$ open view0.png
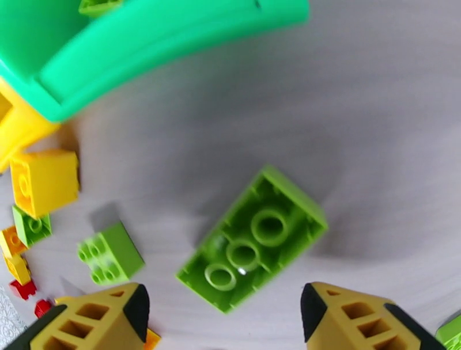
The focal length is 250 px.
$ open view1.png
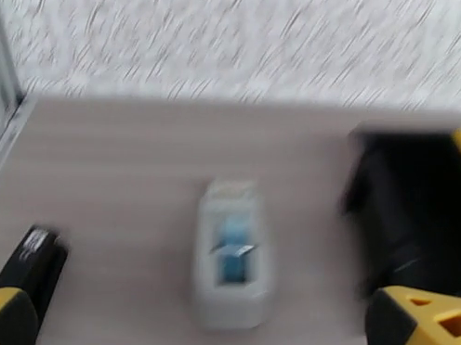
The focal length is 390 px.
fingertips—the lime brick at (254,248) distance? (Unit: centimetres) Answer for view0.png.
2.3 cm
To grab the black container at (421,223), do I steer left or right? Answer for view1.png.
Right
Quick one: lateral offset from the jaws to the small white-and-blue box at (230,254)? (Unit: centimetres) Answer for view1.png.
Right 2.8 cm
